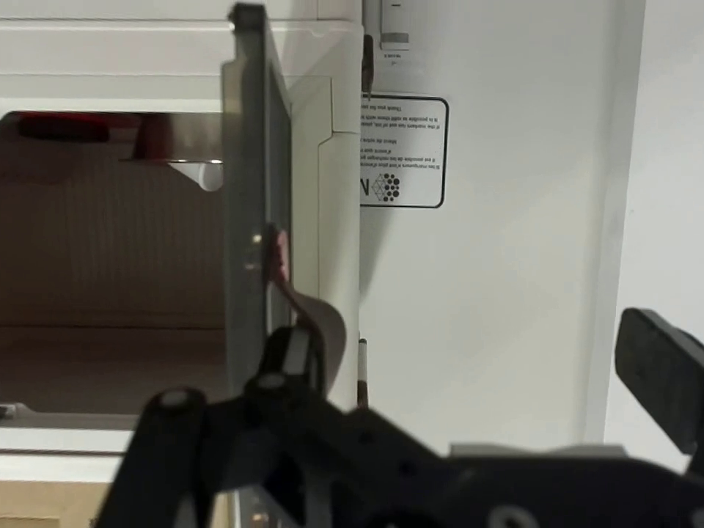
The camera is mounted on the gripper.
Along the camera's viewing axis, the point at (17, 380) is 384mm out.
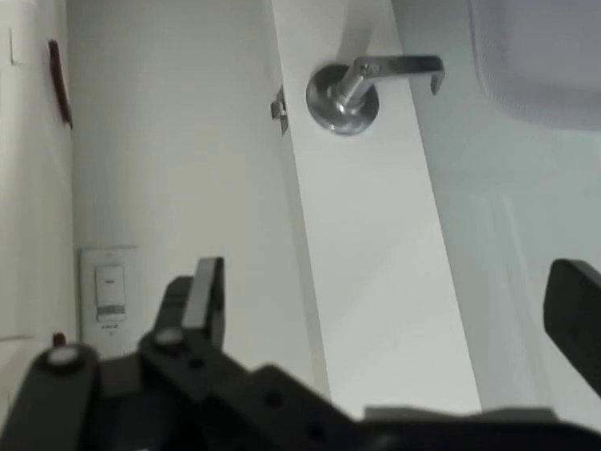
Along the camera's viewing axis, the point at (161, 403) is 111mm out.
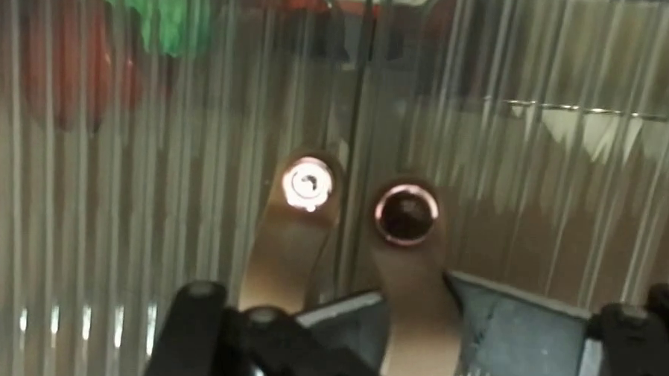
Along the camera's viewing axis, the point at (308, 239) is 151mm out.
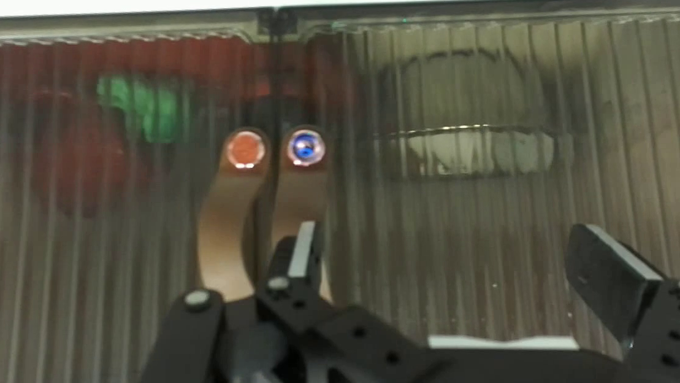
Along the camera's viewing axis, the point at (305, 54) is 204mm out.
